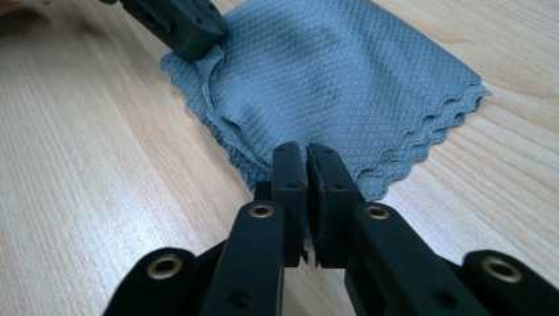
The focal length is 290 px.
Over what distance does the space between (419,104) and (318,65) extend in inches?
1.80

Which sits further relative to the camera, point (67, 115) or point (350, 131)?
point (67, 115)

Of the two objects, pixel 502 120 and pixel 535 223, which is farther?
pixel 502 120

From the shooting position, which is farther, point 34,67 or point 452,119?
point 34,67

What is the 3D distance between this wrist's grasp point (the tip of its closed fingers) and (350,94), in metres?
0.037

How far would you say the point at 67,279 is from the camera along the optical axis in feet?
0.343

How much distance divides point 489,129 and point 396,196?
59 millimetres

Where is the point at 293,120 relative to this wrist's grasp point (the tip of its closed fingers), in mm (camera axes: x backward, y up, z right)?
(-3, 22, -3)

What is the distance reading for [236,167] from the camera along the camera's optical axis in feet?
0.379

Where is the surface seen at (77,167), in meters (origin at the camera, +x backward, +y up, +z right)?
(-0.127, -0.005, -0.090)

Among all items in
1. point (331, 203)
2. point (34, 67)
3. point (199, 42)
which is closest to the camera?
point (331, 203)

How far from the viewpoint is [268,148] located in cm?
11.0

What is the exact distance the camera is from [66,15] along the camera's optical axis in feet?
0.598

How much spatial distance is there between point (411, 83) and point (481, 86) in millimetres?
41

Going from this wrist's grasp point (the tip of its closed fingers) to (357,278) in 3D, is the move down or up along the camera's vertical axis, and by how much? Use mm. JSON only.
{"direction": "down", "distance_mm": 22}

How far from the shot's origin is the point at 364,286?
0.210 ft

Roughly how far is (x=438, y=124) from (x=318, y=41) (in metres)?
0.062

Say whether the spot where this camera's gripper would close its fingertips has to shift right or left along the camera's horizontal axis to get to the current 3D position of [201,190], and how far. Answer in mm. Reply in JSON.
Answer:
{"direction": "left", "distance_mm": 41}

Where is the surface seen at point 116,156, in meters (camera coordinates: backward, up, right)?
(-0.130, 0.001, -0.074)

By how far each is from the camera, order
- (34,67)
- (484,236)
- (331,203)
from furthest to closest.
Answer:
(34,67)
(484,236)
(331,203)

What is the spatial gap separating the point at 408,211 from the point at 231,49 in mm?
110

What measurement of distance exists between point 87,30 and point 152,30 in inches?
2.97

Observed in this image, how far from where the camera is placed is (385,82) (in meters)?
0.117

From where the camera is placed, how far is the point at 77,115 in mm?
142

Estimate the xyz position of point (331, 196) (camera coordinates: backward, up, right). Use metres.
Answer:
(-0.071, -0.010, 0.013)

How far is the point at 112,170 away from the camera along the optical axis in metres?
0.126

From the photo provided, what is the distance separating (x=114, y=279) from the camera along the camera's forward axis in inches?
4.10
